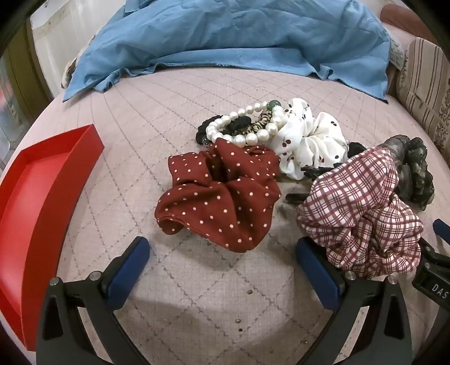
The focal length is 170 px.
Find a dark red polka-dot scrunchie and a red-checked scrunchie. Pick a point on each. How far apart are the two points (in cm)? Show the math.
Dark red polka-dot scrunchie: at (219, 193), depth ≈ 8.0 cm
Red-checked scrunchie: at (363, 213), depth ≈ 6.3 cm
Offset in the image plane ≈ 7.1 cm
Depth offset = 8.0 - 6.3 = 1.7 cm
Straight-line distance = √(offset in the image plane² + depth offset²) = √(7.1² + 1.7²) = 7.3 cm
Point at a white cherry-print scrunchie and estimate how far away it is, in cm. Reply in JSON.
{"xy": [306, 140], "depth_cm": 11.7}
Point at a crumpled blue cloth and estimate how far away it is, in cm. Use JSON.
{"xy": [225, 41], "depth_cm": 29.3}
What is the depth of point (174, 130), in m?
0.171
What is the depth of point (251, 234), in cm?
7.8
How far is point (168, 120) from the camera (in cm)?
18.2
